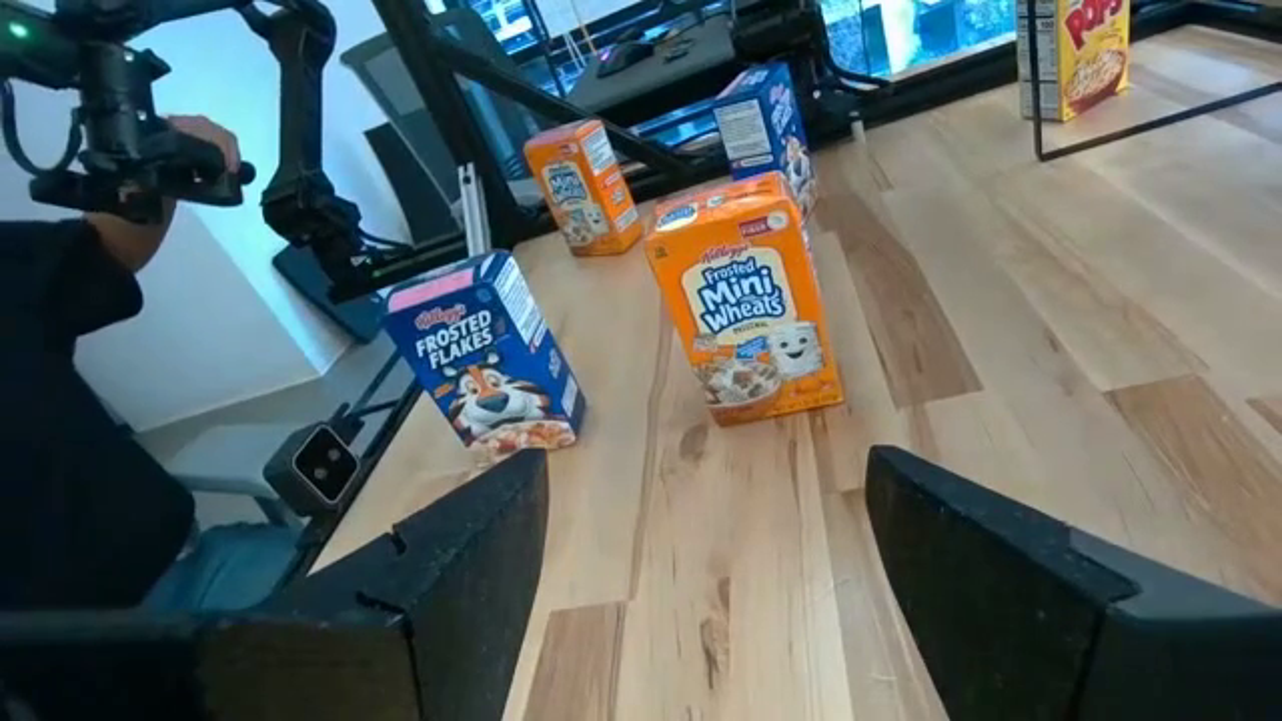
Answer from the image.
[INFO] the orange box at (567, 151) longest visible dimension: 0.13 m
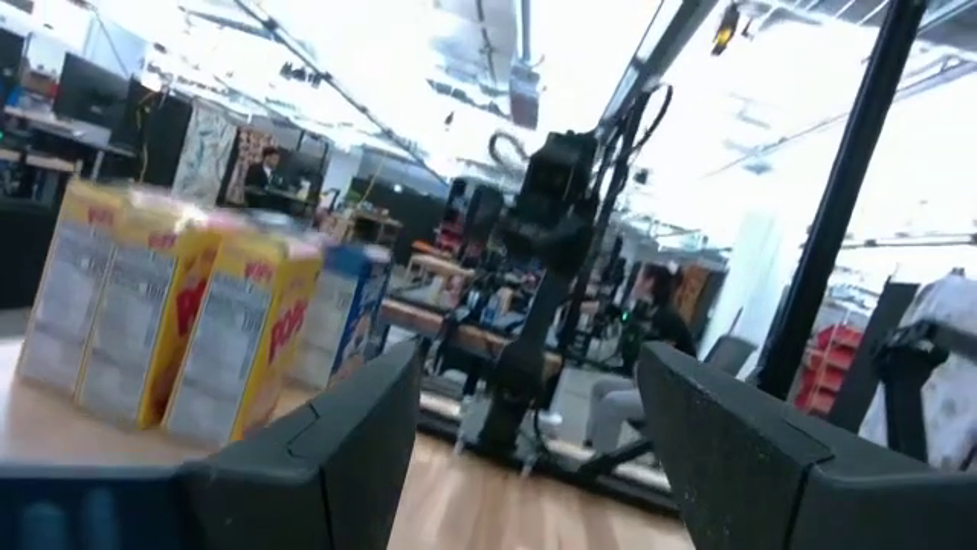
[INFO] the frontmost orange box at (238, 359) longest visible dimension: 0.12 m
